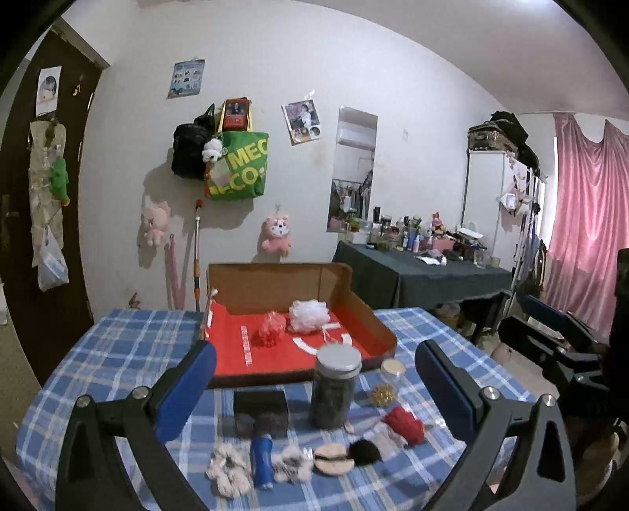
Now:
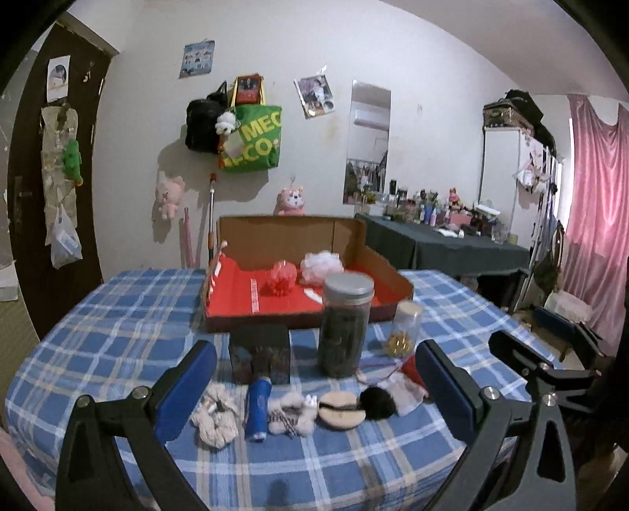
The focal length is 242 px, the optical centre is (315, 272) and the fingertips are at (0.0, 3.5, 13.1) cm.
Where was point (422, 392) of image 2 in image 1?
[402, 441]
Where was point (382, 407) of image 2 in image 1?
[368, 455]
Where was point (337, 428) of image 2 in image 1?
[331, 475]
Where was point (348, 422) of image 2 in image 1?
[340, 470]
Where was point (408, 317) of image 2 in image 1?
[392, 375]
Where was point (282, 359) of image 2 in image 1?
[281, 422]
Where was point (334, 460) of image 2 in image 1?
[330, 501]
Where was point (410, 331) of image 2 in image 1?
[393, 383]
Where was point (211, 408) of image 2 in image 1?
[222, 463]
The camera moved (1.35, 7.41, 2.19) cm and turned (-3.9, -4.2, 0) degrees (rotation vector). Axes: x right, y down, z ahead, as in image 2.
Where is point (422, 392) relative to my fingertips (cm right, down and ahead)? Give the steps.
In image 1: (402, 441)
Lens distortion: too large to triangulate
Estimated depth ≈ 24.6 cm
Right of the camera ≈ 13.0 cm
Down from the camera ≈ 14.6 cm
From the fingertips = (right, down, depth) − fingertips = (13.0, 14.6, 24.6) − (0.0, 3.5, 13.1) = (13.0, 11.1, 11.5) cm
Between the fingers? no
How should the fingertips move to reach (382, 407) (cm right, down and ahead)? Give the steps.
In image 1: (368, 455)
Lens distortion: too large to triangulate
Estimated depth ≈ 22.5 cm
Right of the camera ≈ 7.3 cm
Down from the camera ≈ 14.5 cm
From the fingertips = (right, down, depth) − fingertips = (7.3, 14.5, 22.5) − (0.0, 3.5, 13.1) = (7.3, 11.0, 9.4) cm
Between the fingers? no
